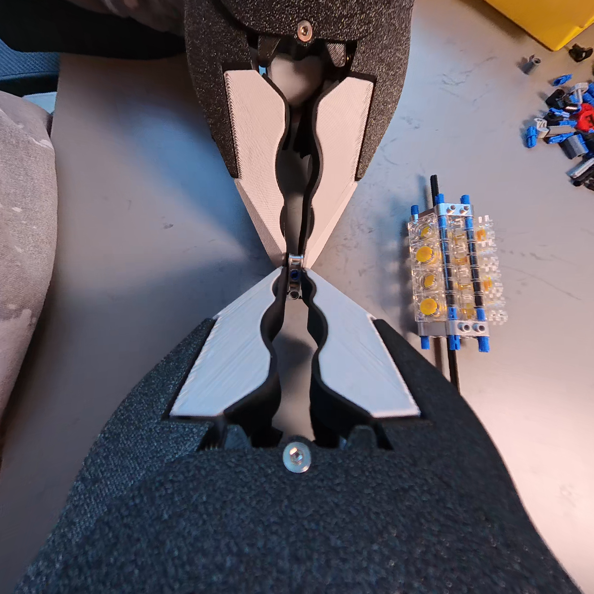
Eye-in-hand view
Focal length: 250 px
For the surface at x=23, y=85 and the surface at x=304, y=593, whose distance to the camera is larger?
The surface at x=23, y=85.
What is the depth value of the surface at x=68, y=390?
~5.9 inches.
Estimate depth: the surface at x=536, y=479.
~5.6 inches.
